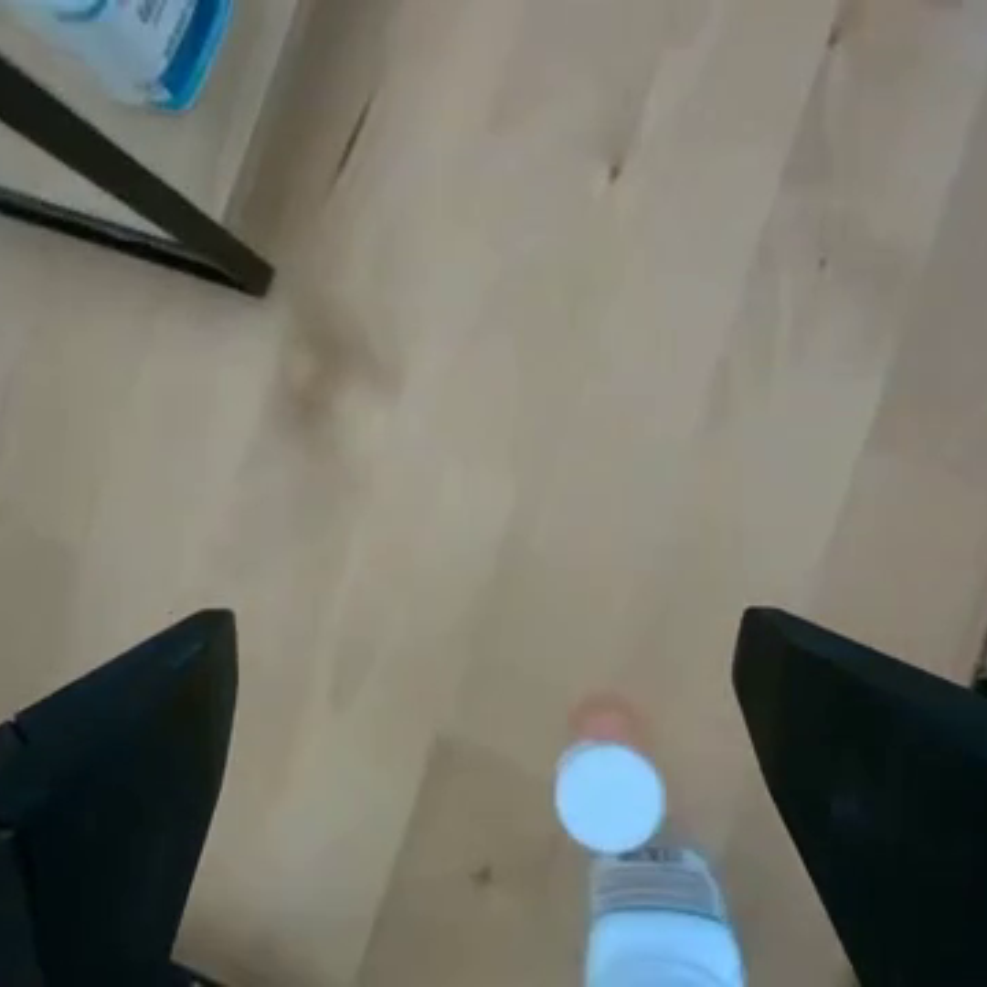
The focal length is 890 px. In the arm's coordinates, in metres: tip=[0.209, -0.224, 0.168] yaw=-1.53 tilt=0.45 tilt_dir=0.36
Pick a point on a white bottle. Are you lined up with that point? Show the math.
White bottle: at (662, 944)
Where the gripper would land: (518, 605)
Error right in the image ≈ 0.035 m
Error up in the image ≈ -0.078 m
Image right, in the arm's axes = (cos(yaw), sin(yaw)) = (cos(-1.53), sin(-1.53)) = (0.041, -0.999)
Image up, in the arm's axes = (-sin(yaw), cos(yaw)) = (0.999, 0.041)
Move = error right * image right + error up * image up = 0.035 * (0.041, -0.999) + (-0.078) * (0.999, 0.041) = (-0.076, -0.038) m
Goal = tip + move = (0.209, -0.224) + (-0.076, -0.038) = (0.133, -0.262) m
Length of the move = sqrt((-0.076)^2 + (-0.038)^2) = 0.085 m
Lined up (within 0.02 m)? 0.085 >= 0.02, so no
